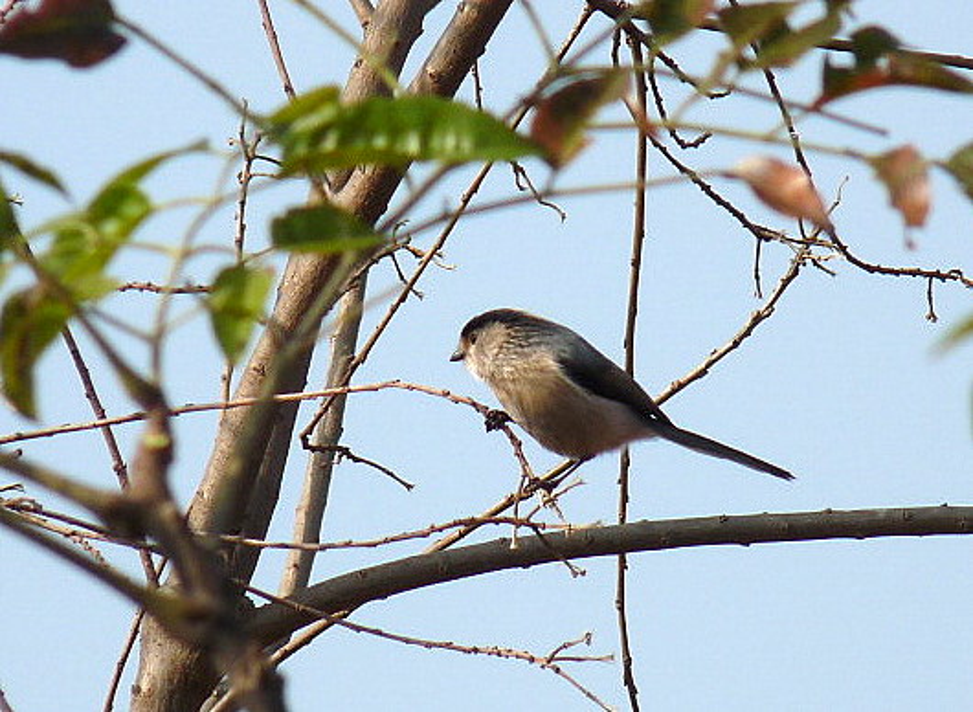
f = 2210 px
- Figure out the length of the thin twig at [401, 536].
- Estimated 0.147 metres.
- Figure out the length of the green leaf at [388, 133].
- Estimated 0.075 metres.
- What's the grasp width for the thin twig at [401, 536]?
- Looks like 0.003 metres.
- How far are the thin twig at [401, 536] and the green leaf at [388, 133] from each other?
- 0.329 metres or so.
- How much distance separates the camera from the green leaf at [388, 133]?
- The depth is 0.616 metres.
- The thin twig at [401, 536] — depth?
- It's 0.915 metres away.
